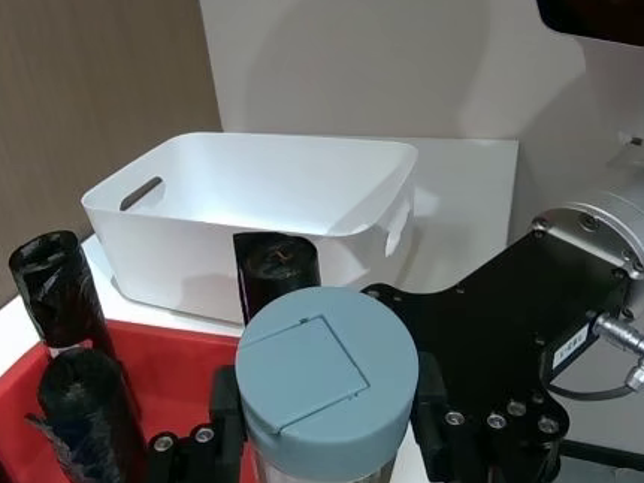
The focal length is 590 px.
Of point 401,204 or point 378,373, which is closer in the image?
point 378,373

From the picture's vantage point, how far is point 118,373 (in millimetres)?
286

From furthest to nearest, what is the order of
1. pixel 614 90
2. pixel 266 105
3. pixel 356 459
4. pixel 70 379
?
pixel 266 105, pixel 70 379, pixel 614 90, pixel 356 459

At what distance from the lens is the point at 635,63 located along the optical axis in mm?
199

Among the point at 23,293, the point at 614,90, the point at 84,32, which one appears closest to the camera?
the point at 614,90

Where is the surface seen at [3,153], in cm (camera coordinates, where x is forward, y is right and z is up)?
(60.2, -33.6, 9.3)

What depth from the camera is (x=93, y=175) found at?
28.85 inches

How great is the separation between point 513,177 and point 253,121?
0.44m

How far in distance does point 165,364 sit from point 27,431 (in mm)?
105

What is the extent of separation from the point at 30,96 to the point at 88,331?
34.5 cm

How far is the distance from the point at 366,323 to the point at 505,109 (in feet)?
2.49

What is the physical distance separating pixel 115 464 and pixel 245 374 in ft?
0.52

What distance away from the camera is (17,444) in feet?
1.37

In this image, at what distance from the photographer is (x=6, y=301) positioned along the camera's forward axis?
0.63 m

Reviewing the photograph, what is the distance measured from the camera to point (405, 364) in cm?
16.7

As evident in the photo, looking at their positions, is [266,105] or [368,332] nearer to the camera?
[368,332]

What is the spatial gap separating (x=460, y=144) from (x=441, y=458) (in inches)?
30.79

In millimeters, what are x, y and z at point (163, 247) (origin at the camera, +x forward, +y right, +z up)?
(532, -144, -5)

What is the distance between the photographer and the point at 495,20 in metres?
0.79

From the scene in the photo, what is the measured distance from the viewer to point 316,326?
17.3 cm

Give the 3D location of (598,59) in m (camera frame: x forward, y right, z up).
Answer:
(0.211, 0.100, 0.066)

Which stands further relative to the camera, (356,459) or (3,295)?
(3,295)

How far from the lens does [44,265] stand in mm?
372
